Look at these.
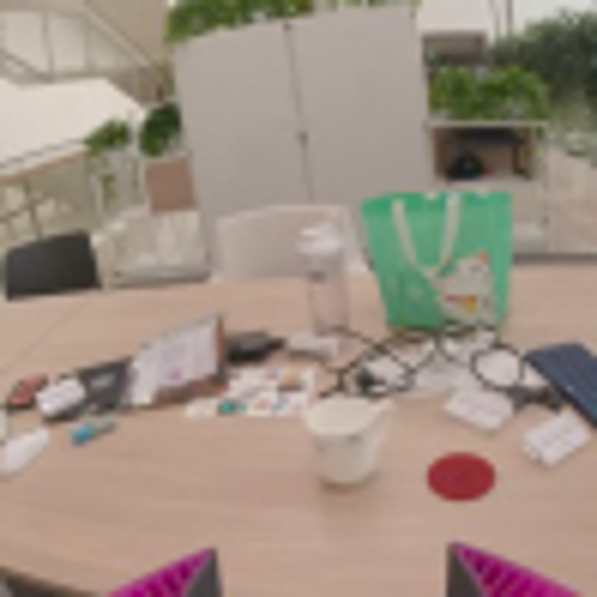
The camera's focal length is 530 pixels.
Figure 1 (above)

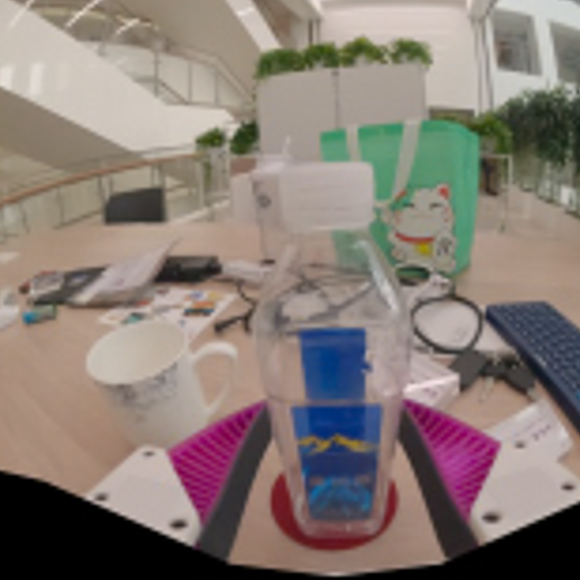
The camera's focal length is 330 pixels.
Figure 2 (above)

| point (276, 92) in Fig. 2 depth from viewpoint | 2.7 metres |
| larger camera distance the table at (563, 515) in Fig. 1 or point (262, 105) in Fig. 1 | Point (262, 105) in Fig. 1 |
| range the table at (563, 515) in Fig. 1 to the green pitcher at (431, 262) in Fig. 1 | 0.5 metres |
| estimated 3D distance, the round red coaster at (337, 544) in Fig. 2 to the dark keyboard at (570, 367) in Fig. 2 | 0.3 metres |
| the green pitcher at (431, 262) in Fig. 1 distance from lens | 1.0 metres |
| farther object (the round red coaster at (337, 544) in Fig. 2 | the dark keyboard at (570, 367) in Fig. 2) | The dark keyboard |
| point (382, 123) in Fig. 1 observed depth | 3.1 metres |
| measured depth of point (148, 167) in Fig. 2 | 4.3 metres |
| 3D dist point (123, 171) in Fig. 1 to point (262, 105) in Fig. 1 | 1.3 metres |
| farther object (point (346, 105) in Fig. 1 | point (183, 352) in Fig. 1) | Point (346, 105) in Fig. 1 |
